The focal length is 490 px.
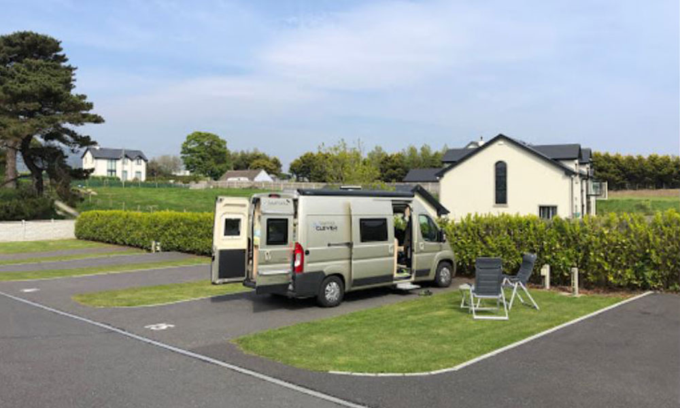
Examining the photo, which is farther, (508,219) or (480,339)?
(508,219)

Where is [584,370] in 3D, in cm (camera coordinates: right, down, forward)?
(323, 220, 649)

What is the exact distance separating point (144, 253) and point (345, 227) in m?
17.1

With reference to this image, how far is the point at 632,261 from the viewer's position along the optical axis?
1239cm

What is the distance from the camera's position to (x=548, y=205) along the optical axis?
38.6m

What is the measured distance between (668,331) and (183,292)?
36.3 ft

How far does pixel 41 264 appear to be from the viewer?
2064 centimetres

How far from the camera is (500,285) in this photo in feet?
32.3

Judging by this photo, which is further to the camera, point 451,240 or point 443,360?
point 451,240

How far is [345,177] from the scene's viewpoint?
36.1 metres

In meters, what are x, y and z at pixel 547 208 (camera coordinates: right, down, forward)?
(16.40, 0.35, 38.91)

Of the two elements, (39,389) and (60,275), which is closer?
(39,389)

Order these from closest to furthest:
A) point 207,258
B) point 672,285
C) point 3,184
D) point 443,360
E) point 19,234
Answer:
1. point 443,360
2. point 672,285
3. point 207,258
4. point 19,234
5. point 3,184

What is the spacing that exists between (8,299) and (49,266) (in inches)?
326

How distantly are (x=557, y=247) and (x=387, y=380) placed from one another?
918 centimetres

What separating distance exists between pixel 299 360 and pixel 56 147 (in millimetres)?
38214

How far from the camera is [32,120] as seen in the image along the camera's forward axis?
1335 inches

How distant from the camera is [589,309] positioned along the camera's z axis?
1038 centimetres

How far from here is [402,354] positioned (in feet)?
23.6

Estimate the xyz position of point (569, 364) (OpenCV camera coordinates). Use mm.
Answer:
(3137, 2198, 6715)

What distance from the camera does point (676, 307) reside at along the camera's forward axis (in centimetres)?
1040

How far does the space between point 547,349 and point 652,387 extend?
1668 millimetres

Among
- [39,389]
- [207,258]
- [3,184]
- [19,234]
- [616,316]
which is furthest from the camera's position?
[3,184]
